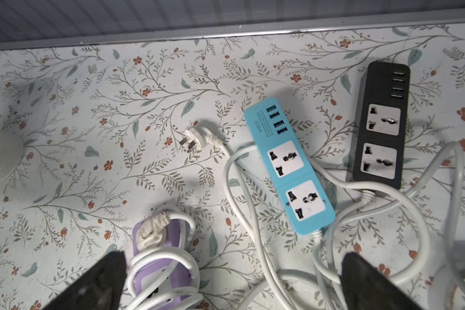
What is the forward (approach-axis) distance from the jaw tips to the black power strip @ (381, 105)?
200 mm

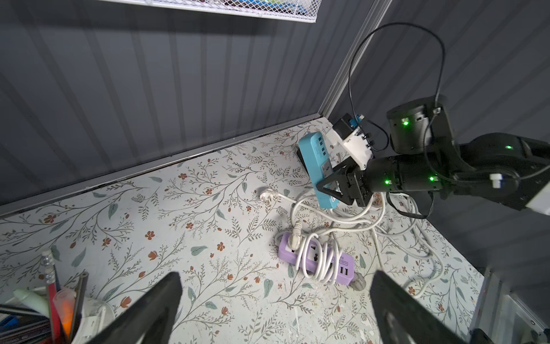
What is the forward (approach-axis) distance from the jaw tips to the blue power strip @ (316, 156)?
304 mm

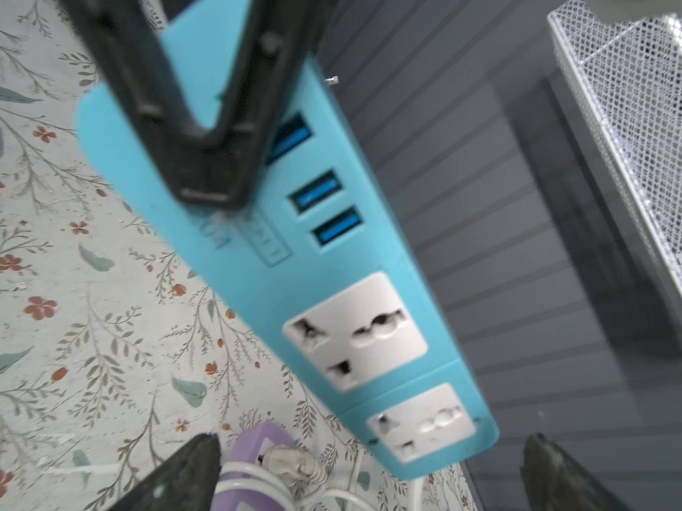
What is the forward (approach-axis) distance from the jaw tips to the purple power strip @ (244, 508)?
75 mm

